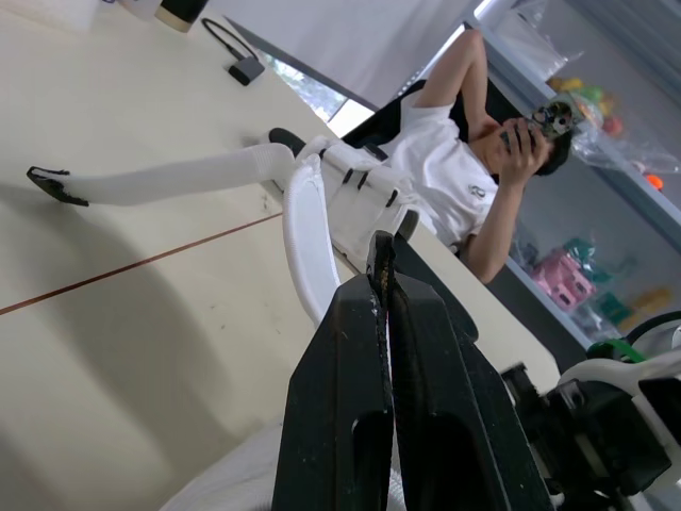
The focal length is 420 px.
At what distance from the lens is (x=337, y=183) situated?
33.5 cm

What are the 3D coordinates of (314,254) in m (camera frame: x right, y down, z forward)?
(-0.009, 0.000, 0.143)

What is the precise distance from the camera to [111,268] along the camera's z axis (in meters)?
0.176

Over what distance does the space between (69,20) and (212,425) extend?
0.294 metres

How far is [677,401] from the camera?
164 millimetres

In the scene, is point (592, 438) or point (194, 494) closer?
point (194, 494)

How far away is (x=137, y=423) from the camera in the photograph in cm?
13.9

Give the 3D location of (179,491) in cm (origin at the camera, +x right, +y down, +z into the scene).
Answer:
(-5.1, 7.5, 13.2)

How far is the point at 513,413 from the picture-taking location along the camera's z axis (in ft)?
0.198

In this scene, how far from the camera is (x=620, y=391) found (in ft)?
0.616

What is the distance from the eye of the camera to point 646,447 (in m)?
0.175

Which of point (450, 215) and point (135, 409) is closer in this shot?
point (135, 409)

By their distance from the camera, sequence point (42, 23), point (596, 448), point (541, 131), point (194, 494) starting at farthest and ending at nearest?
1. point (541, 131)
2. point (42, 23)
3. point (596, 448)
4. point (194, 494)

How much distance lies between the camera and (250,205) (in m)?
0.293

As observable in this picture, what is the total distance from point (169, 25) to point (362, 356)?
499 millimetres

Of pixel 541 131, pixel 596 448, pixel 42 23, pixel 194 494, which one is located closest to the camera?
pixel 194 494

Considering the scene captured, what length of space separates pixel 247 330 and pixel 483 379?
157mm

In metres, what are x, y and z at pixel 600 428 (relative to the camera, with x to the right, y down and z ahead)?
(0.114, 0.075, 0.180)

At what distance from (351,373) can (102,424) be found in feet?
0.352

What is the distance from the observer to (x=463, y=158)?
1.077m

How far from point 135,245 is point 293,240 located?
10.0cm

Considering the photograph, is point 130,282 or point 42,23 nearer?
point 130,282

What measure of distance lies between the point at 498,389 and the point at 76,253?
0.556 feet
